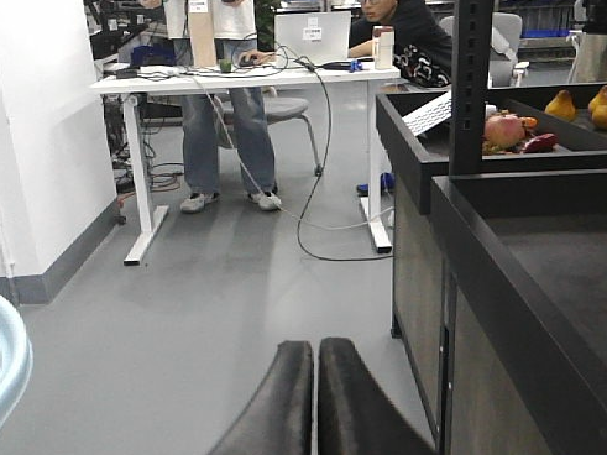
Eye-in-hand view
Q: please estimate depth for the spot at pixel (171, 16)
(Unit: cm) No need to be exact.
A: around 282cm
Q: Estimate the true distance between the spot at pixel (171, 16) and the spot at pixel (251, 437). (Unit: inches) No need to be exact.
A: around 117in
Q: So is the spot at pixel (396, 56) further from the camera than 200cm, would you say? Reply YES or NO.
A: YES
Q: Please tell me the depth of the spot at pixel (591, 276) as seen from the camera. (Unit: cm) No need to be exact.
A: around 79cm
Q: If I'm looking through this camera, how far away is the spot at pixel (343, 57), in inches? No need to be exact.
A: around 102in
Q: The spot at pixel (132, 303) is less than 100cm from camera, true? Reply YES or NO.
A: NO
